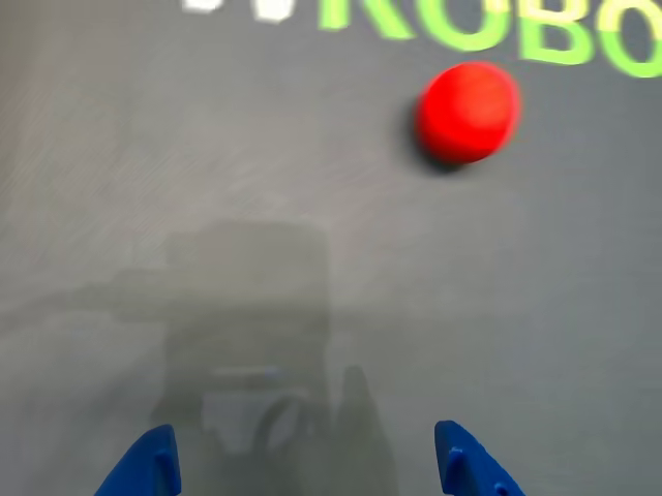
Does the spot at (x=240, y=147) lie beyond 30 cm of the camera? no
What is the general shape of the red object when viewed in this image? Roughly round
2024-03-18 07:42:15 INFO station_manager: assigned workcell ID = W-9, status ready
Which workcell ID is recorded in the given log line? W-9
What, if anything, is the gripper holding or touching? The gripper is not holding or touching any object.
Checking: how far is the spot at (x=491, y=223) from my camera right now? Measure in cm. 14.5
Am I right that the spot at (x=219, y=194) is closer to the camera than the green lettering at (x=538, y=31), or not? yes
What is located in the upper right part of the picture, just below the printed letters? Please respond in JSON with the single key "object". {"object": "a small, smooth red object"}
